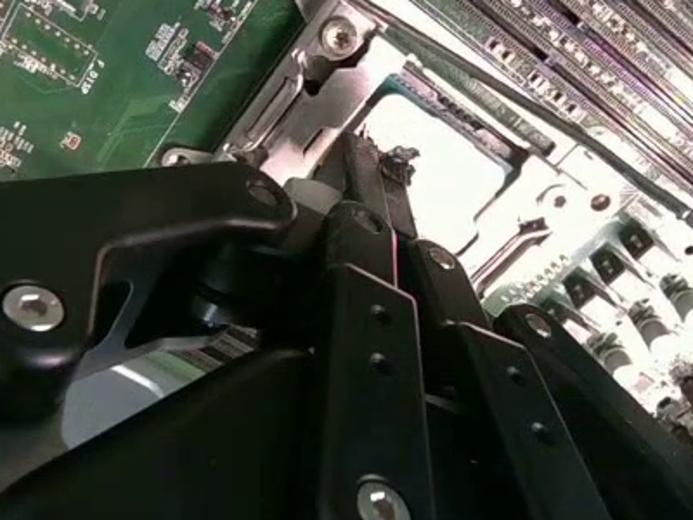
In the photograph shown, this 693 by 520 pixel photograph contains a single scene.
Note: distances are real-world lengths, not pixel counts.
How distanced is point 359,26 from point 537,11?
1.57 inches

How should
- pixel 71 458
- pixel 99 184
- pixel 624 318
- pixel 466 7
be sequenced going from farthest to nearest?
1. pixel 624 318
2. pixel 466 7
3. pixel 99 184
4. pixel 71 458

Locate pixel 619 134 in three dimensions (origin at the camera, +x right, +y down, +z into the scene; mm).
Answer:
(67, -31, 170)

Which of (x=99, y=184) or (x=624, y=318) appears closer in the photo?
(x=99, y=184)

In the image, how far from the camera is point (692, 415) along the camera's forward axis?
226 mm

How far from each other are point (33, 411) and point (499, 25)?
127mm

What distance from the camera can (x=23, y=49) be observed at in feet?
0.509

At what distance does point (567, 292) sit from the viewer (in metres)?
0.198

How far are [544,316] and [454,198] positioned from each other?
0.053m

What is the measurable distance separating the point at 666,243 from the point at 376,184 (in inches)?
3.71

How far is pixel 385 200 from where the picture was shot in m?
0.142

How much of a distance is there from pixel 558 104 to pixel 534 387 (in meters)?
0.094

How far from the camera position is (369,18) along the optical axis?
0.490ft

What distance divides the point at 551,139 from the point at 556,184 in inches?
0.45

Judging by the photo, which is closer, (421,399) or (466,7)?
(421,399)

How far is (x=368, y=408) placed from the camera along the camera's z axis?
0.076 meters

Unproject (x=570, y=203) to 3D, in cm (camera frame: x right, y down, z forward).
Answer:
(5.7, -1.4, 17.6)

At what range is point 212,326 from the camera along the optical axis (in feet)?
0.351

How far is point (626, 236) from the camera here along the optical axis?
189 millimetres

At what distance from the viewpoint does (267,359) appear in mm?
86

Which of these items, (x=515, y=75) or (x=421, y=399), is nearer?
(x=421, y=399)

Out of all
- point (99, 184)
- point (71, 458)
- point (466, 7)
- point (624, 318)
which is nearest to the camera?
point (71, 458)

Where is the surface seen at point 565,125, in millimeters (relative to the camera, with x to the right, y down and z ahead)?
(54, -33, 169)
